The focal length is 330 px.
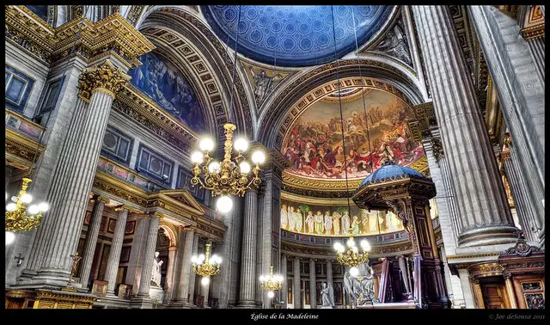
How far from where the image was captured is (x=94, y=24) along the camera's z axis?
26.8ft

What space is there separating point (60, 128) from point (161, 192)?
406cm

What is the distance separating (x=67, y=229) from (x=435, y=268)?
28.0ft

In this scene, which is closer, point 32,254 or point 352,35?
point 32,254

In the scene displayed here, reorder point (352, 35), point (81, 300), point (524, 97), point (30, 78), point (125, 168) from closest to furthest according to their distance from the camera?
point (524, 97), point (81, 300), point (30, 78), point (125, 168), point (352, 35)

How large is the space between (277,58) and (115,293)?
38.4 ft

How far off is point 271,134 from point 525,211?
1029cm

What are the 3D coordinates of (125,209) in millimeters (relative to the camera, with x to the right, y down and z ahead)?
(-4778, 1501, 10516)

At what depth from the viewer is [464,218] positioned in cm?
432

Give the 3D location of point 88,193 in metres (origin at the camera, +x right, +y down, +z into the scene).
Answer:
(-4.04, 0.66, 7.10)

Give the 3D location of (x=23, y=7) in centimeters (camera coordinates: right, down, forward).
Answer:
(-601, -371, 785)

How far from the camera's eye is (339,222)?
2059 centimetres

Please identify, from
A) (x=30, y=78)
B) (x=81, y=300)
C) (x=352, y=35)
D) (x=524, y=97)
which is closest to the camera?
(x=524, y=97)

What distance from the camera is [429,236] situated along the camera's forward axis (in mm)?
8883

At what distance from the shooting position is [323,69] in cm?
1554

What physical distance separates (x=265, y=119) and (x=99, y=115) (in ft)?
29.3

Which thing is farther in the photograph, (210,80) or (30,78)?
(210,80)

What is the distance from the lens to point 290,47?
1582 cm

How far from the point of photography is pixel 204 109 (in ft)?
49.7

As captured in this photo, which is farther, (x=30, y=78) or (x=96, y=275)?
(x=96, y=275)

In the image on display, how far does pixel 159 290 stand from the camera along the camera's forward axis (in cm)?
1117

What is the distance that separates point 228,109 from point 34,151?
28.8 feet

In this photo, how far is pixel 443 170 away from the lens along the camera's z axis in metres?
11.0
